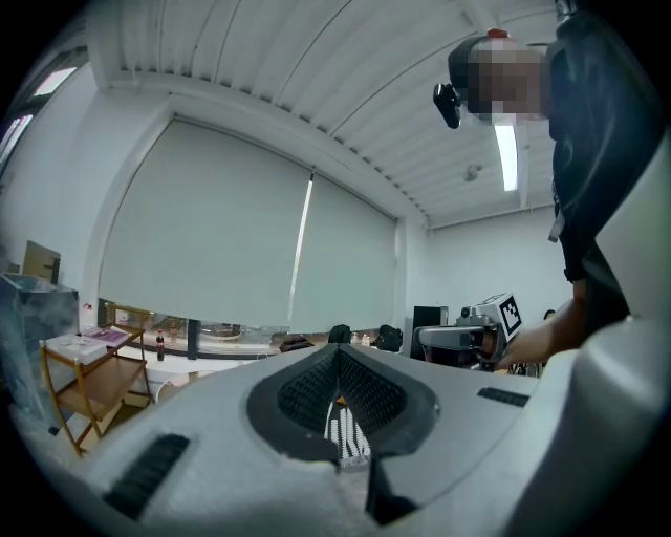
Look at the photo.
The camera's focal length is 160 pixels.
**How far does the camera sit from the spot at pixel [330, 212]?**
The camera is separated from the spot at pixel [330, 212] by 1.86 m.

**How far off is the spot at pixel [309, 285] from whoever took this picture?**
The spot at pixel [309, 285] is at a depth of 1.61 m.

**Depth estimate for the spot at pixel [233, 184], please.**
From where the picture was taken, the spot at pixel [233, 184] is about 1.21 m away.

